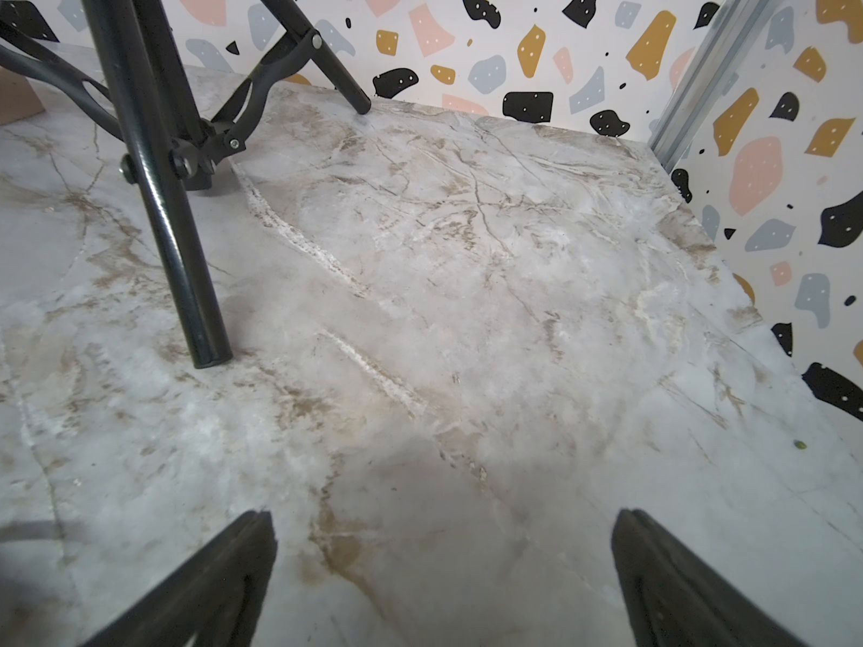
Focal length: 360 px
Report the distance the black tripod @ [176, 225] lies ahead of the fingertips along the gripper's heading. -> About 9.3cm, forward only.
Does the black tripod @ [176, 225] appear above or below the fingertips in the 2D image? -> In the 2D image, the black tripod @ [176, 225] is above the fingertips.
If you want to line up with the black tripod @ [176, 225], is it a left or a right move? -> For the black tripod @ [176, 225], it's left.
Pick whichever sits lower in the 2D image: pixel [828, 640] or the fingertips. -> Pixel [828, 640] is lower in the 2D image.
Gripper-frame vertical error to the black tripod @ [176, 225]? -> Looks like 5.3cm up.
